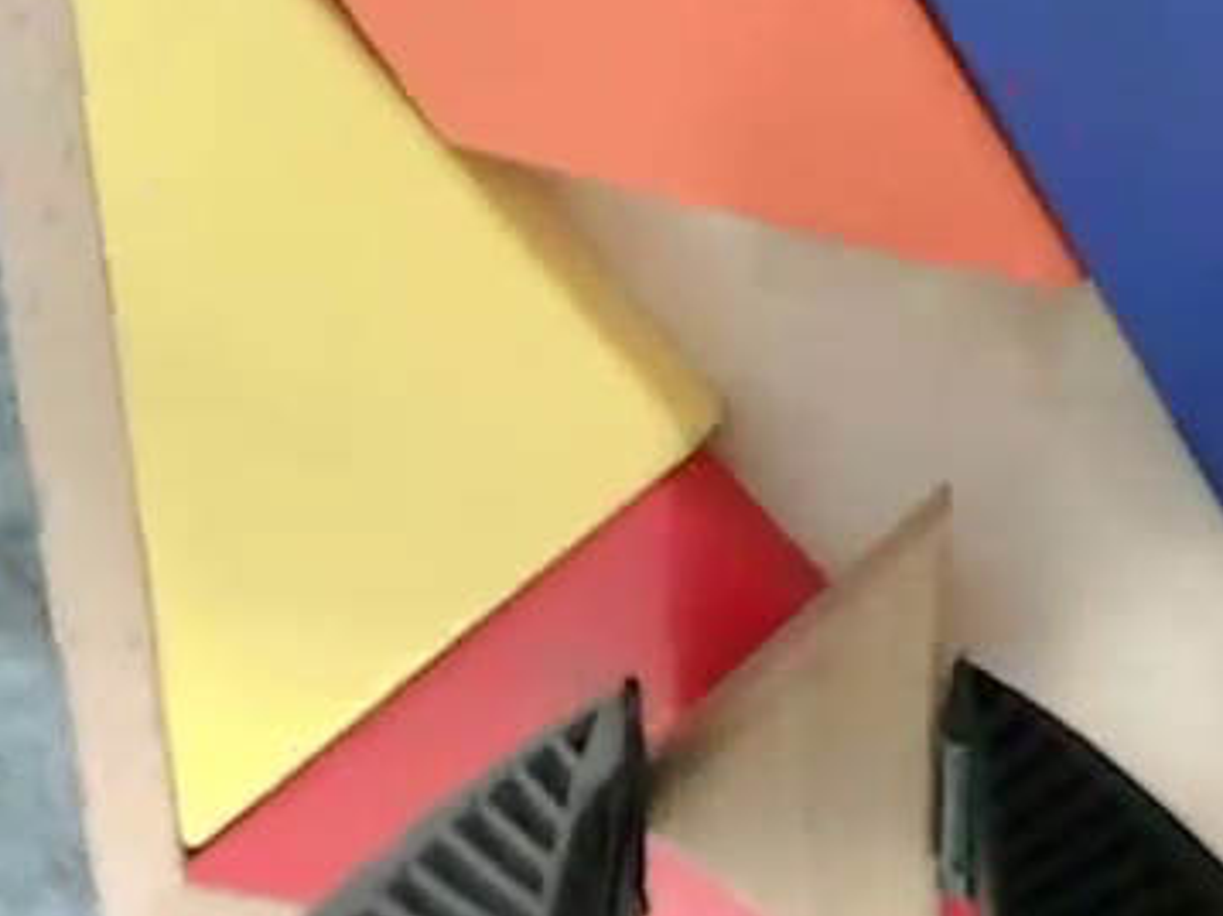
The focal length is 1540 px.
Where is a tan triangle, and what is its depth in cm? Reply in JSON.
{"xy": [825, 787], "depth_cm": 12.3}
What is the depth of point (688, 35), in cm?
11.5
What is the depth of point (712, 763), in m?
0.125
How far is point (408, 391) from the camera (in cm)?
13.4
